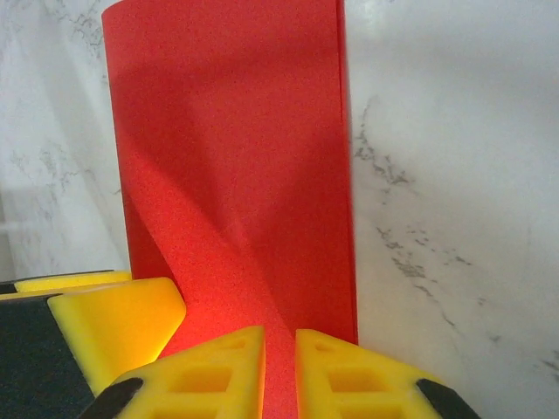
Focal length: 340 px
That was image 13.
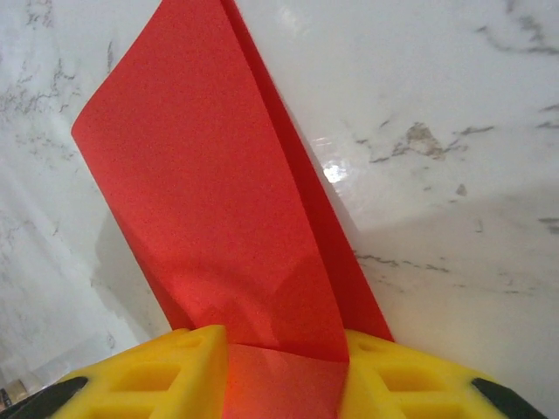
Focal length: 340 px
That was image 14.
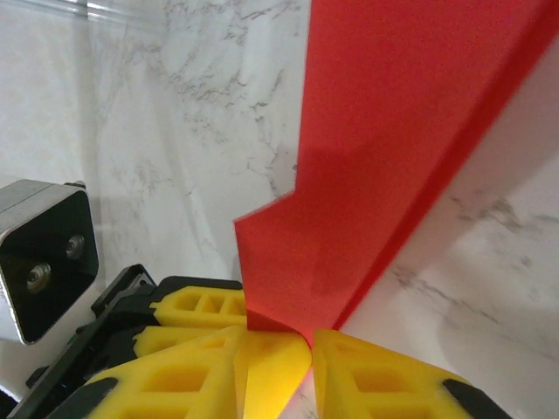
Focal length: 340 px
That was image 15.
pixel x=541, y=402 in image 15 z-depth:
8 centimeters
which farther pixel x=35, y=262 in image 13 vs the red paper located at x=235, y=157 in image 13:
pixel x=35, y=262 in image 13
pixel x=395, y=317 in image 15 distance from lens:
11 centimeters
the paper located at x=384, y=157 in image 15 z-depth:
11 centimeters
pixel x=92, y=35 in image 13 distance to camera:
17 centimeters
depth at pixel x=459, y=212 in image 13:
6 centimeters
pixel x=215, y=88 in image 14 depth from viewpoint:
9 centimeters
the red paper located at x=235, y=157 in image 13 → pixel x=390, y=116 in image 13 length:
5 centimeters
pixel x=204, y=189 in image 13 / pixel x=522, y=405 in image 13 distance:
9 centimeters
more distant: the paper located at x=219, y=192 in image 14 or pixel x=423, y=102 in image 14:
the paper located at x=219, y=192 in image 14
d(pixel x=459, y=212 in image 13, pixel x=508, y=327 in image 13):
2 centimeters
